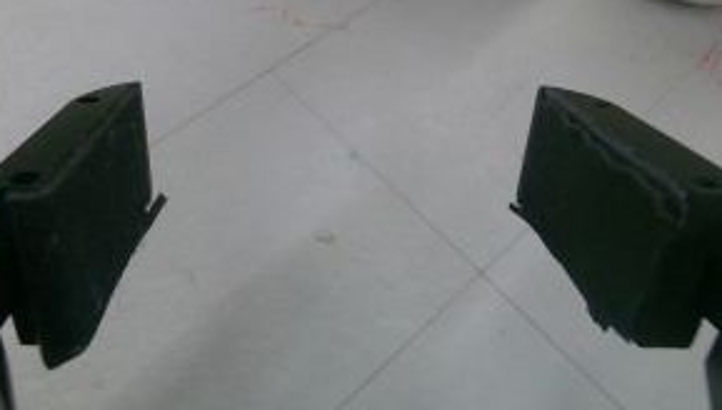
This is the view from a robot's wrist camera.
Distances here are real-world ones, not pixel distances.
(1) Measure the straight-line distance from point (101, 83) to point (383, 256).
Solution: About 106 mm.
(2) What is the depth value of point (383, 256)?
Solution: About 151 mm.
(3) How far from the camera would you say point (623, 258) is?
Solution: About 85 mm.
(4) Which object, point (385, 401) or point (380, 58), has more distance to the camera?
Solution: Point (380, 58).
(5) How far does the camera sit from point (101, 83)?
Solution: About 166 mm.
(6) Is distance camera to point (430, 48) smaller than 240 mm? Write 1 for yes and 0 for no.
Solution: 1
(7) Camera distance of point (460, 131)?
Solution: About 173 mm.
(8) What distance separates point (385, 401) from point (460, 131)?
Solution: About 84 mm.
